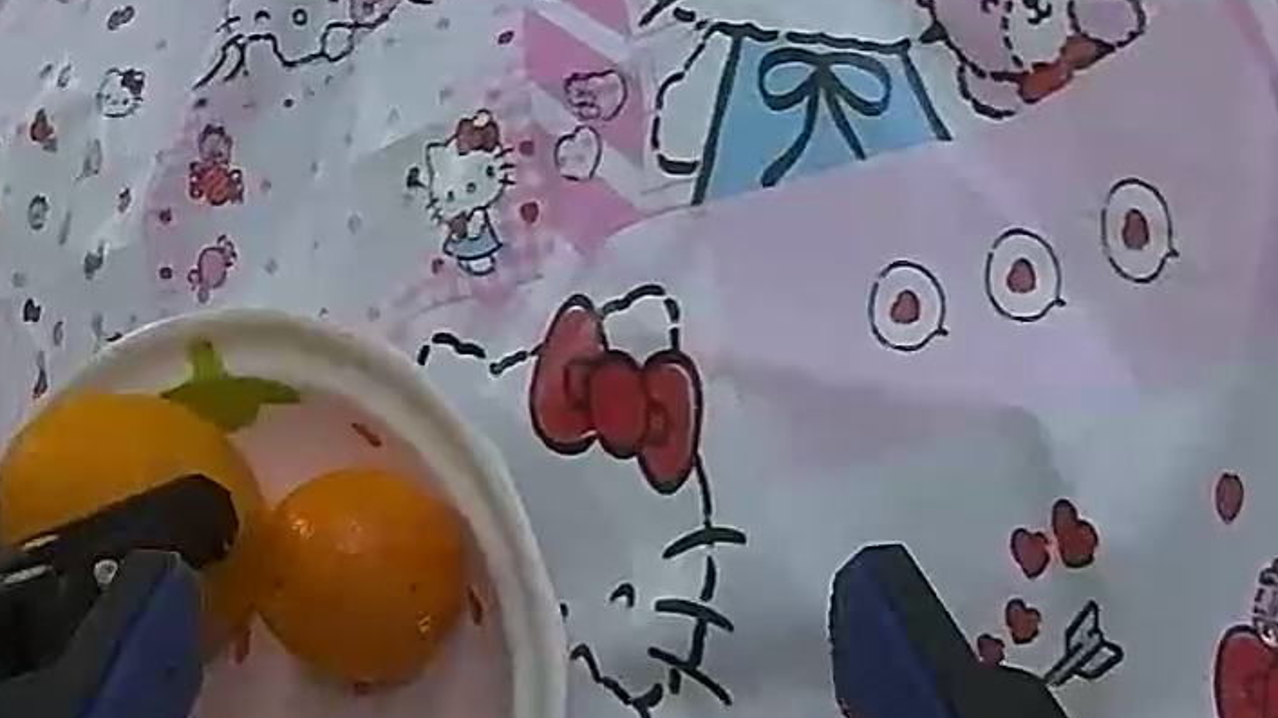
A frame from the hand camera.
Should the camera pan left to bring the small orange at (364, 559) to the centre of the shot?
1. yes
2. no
1
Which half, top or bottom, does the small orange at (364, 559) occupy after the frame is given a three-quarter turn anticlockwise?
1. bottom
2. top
2
